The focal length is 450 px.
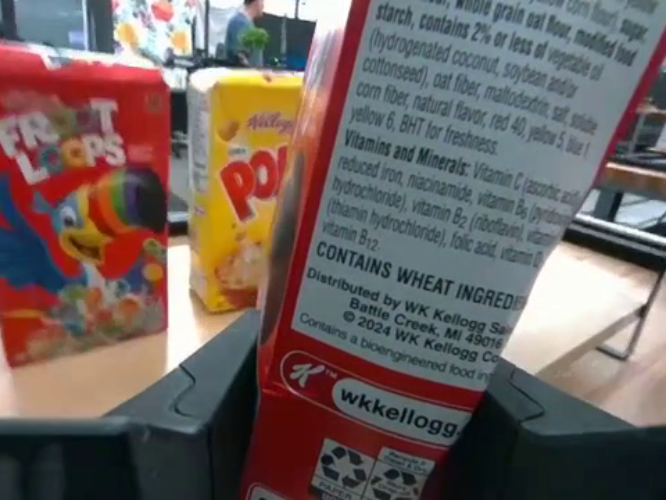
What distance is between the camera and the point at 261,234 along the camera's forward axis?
239mm

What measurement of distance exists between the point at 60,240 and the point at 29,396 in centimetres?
6.3

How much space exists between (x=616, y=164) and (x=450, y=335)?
1821 millimetres

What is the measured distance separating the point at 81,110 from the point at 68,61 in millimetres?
19

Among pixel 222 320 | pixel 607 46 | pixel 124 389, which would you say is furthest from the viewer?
pixel 222 320

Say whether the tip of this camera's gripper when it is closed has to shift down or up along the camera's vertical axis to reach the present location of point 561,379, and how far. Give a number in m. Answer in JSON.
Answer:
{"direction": "down", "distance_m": 0.068}

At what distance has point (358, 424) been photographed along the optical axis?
71 mm

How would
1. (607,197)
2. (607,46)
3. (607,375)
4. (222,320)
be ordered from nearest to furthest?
(607,46)
(222,320)
(607,375)
(607,197)

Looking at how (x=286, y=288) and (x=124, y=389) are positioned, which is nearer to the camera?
(x=286, y=288)

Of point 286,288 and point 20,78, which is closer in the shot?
point 286,288

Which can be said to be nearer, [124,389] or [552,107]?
[552,107]

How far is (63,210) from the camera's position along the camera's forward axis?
17.4 cm

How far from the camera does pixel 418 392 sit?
0.07 meters

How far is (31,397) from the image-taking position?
0.548 feet

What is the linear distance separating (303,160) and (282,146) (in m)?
0.17

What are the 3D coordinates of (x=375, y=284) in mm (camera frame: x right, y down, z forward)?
(6, 5, 64)

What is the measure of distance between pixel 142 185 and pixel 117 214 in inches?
0.65

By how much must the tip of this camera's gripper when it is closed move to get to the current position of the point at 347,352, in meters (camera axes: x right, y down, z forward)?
(0.001, -0.005, -0.042)

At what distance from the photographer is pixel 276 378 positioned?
72 mm

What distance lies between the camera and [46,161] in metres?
0.17

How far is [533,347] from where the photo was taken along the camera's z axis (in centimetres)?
26.1

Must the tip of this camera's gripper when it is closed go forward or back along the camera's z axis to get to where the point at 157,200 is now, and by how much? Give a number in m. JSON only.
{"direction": "forward", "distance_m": 0.086}

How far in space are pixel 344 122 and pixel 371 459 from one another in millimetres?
52

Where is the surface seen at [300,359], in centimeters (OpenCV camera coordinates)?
(-0.5, 1.7, 7.0)

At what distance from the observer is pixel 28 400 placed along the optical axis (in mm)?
165

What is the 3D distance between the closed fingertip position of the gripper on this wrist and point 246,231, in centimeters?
13.5

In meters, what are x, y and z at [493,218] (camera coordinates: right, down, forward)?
(0.021, -0.004, 0.060)
